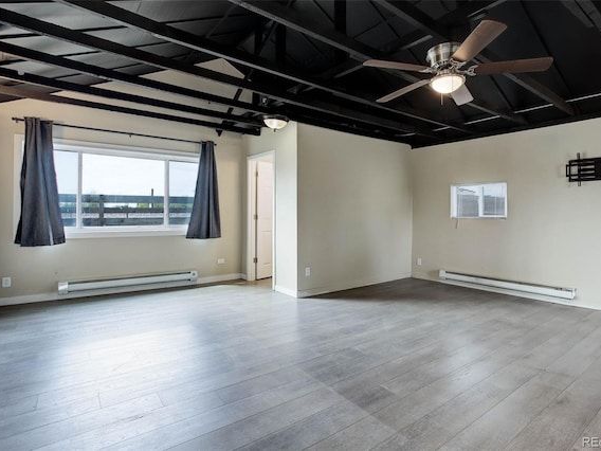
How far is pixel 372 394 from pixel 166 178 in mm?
4809

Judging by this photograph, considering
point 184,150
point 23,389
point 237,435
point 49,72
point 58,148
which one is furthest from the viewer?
point 184,150

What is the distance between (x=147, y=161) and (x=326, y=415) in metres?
4.92

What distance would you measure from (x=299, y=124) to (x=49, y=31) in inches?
119

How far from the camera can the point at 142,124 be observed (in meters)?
5.29

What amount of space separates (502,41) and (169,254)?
5.54 m

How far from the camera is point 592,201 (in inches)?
167

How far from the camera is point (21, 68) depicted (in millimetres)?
3526

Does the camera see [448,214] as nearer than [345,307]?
No

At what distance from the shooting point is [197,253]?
5.87 m

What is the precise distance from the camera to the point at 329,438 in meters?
1.84

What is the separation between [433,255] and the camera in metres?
6.15

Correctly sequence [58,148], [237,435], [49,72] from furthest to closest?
1. [58,148]
2. [49,72]
3. [237,435]

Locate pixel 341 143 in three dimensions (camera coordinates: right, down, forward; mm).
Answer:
(687, -1368, 5392)

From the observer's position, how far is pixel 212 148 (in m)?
5.81

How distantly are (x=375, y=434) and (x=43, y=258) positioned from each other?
16.3ft

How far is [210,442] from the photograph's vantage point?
184 centimetres

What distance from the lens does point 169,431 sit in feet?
6.34

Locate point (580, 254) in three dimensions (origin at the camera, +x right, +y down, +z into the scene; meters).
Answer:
(3.87, 0.40, 4.34)

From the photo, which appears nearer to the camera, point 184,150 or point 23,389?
point 23,389

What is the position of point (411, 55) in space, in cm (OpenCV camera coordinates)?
(137, -210, 396)

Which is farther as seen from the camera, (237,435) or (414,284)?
(414,284)

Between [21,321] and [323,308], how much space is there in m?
3.55
